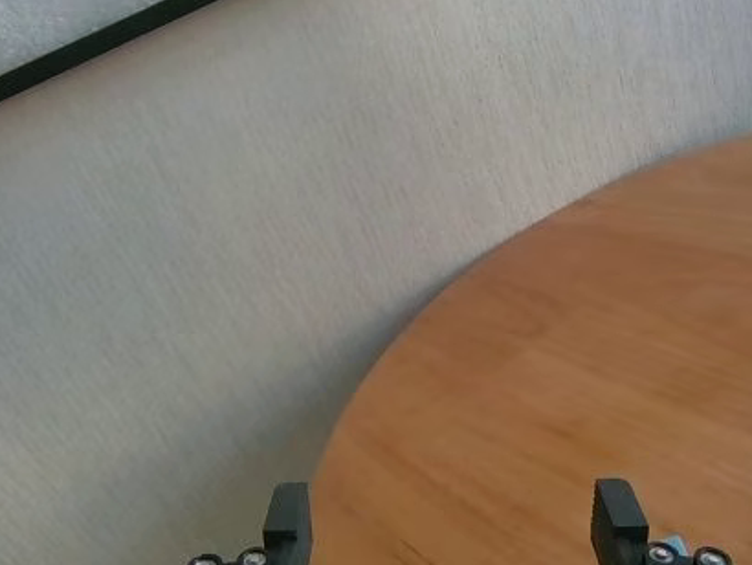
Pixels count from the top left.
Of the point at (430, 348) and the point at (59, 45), the point at (430, 348) is lower.
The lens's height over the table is 257 millimeters.
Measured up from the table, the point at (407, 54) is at 159 millimeters.
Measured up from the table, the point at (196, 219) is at 126 millimeters.
